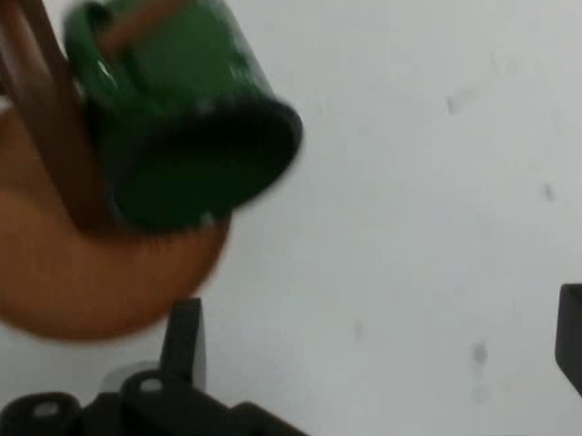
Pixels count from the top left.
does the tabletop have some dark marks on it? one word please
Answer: yes
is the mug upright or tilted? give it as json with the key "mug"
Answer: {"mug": "tilted"}
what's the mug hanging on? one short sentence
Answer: the mug is hanging on a peg of the brown stand.
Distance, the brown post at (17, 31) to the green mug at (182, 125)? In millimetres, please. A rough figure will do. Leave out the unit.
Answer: 77
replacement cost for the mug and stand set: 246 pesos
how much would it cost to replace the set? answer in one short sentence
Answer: replacing the set would cost 246 pesos.
